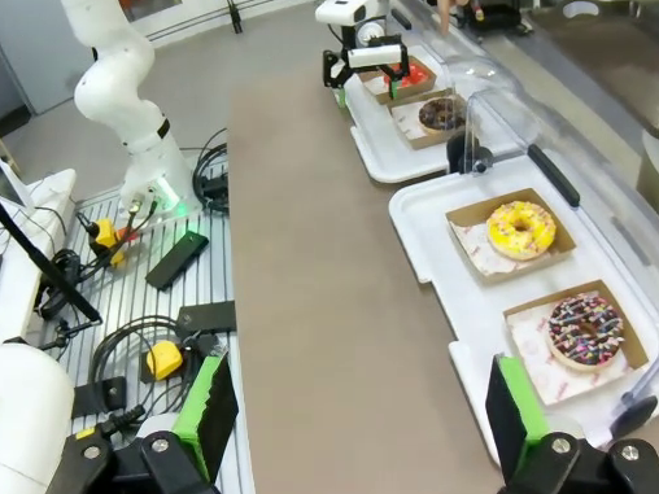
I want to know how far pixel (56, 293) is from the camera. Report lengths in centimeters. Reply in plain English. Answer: Roughly 94.7 cm.
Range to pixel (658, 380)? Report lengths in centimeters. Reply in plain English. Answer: Approximately 37.0 cm.
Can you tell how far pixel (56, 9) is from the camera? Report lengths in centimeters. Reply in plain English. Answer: Depth: 327.0 cm.
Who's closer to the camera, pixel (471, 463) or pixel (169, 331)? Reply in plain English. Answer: pixel (471, 463)
